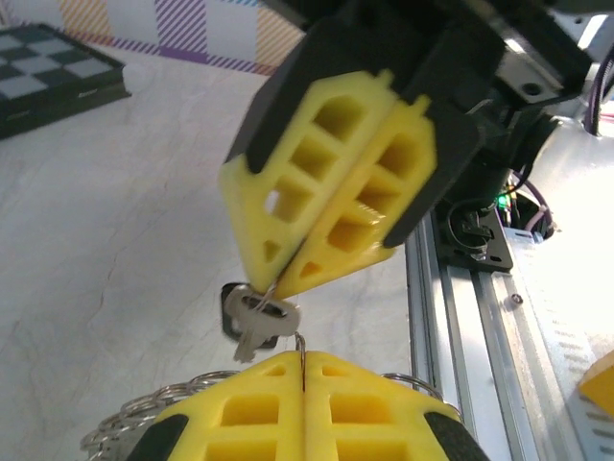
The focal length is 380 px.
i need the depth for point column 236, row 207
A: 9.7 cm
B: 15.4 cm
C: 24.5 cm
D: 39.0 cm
A
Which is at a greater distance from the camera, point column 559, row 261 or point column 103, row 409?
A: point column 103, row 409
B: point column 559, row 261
B
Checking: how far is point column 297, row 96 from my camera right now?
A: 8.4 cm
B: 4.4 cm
A
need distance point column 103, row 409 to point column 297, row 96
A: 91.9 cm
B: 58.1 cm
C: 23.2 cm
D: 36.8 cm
C
